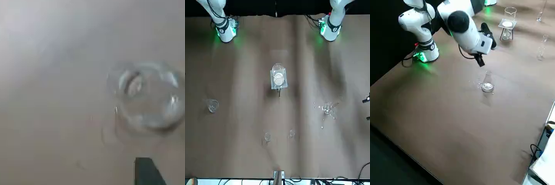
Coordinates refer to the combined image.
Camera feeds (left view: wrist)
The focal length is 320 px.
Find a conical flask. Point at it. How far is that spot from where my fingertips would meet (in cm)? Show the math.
Where the fingertips would meet: pixel (43, 160), depth ≈ 15.6 cm
Conical flask: pixel (151, 95), depth ≈ 43.4 cm
Forward = object depth − fingertip depth = 43.4 − 15.6 = 27.8 cm
Right of the fingertips ≈ 13.2 cm
Down from the fingertips ≈ 0.8 cm
Straight-line distance = √(forward² + right² + down²) = √(27.8² + 13.2² + 0.8²) = 30.8 cm
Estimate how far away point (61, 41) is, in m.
0.514
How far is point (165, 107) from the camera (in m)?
0.422
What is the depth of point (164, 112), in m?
0.421
